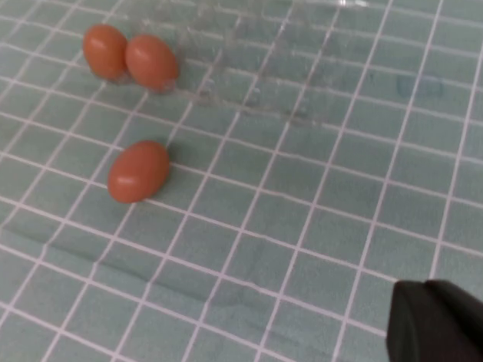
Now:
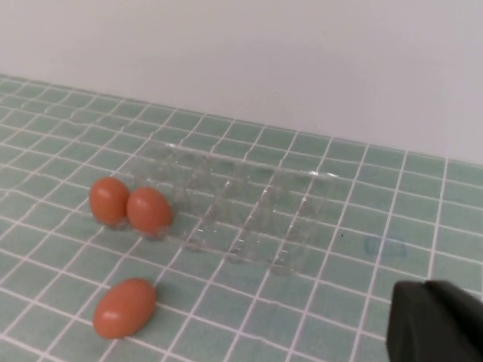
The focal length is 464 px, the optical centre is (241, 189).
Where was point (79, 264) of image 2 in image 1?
[85, 124]
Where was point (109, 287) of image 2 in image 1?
[120, 148]
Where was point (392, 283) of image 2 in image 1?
[424, 128]
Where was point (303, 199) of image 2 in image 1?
[327, 35]
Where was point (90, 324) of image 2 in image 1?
[106, 188]
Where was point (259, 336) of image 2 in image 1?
[280, 192]
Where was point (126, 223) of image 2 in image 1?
[128, 77]
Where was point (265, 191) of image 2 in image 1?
[282, 28]
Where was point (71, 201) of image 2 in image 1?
[67, 53]
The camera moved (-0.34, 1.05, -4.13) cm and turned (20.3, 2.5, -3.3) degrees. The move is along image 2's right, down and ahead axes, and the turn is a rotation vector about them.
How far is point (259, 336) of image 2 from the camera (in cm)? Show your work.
Same point in image 1: (280, 192)
Lens distortion: small
Without the rotation = (280, 192) rotated by (-20.3, -2.5, 3.3) degrees = (256, 366)
Parallax in y = 366 − 336 = 30 px
Pixels from centre = 366 − 189 = 177 px
Depth = (focal length × move down − pixels from centre × move ahead) ÷ parallax = (464 × 1.05 − 177 × (-4.13)) ÷ 30 = (487.2 − (-731.01)) ÷ 30 = 1218.21 ÷ 30 = 40.6 cm
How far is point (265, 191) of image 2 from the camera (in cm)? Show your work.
Same point in image 1: (282, 28)
Lens distortion: small
Without the rotation = (282, 28) rotated by (-20.3, -2.5, 3.3) degrees = (264, 200)
Parallax in y = 200 − 191 = 9 px, too small to triangulate
Depth by eye ≈ 55.0 cm
